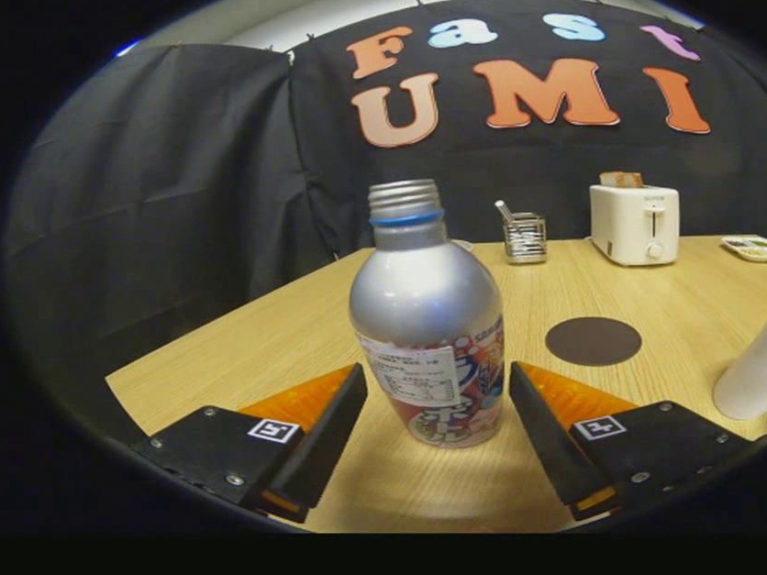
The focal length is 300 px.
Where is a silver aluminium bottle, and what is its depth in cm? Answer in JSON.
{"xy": [427, 308], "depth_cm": 10.8}
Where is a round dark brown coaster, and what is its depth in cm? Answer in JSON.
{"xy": [593, 340], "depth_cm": 25.0}
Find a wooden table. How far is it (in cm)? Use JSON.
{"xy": [310, 326], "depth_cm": 39.0}
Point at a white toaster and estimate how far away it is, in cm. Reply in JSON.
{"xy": [634, 223], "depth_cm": 38.6}
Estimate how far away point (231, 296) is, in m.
0.92
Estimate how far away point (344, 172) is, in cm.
103.2
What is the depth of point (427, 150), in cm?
87.1
